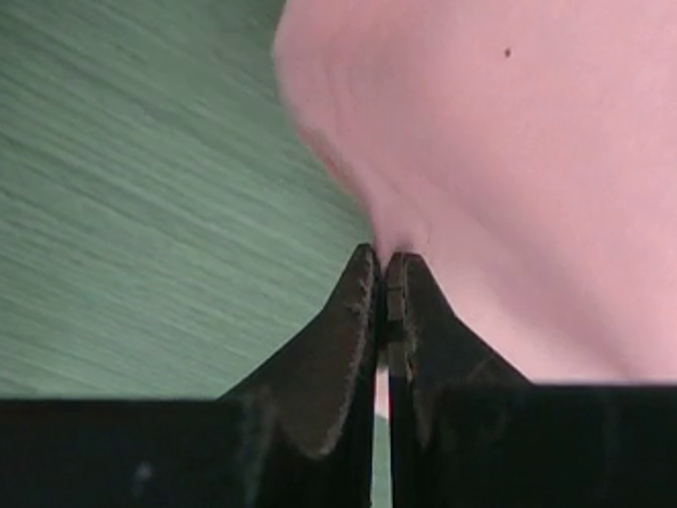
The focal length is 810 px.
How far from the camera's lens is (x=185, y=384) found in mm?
259

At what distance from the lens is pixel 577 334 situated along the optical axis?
0.880ft

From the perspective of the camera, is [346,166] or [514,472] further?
[346,166]

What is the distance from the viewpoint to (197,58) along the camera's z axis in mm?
206

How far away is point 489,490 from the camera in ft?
0.121

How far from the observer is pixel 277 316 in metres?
0.250

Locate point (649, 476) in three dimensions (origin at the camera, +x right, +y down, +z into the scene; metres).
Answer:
(0.012, 0.009, 0.032)

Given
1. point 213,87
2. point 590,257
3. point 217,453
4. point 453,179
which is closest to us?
point 217,453

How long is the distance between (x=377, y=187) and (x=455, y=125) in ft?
0.092

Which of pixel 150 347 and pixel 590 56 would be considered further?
pixel 150 347

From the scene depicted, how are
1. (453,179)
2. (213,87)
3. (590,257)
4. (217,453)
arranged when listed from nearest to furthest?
(217,453) < (213,87) < (453,179) < (590,257)

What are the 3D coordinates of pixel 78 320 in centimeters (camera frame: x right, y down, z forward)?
(-7.5, 1.9, 24.2)

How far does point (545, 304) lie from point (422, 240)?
5.1 centimetres

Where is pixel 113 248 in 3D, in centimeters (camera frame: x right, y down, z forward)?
(-6.2, -0.2, 23.1)

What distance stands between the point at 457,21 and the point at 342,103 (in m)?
0.038

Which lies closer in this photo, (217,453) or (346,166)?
(217,453)

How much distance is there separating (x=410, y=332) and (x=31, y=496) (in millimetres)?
74

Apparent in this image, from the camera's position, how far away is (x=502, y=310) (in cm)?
25.8

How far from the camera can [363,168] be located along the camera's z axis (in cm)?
22.6

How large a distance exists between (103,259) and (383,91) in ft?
0.301

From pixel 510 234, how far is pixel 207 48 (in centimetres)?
10.6

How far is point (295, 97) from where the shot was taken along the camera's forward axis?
0.214 metres

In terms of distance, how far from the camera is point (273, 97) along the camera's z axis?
8.40 inches
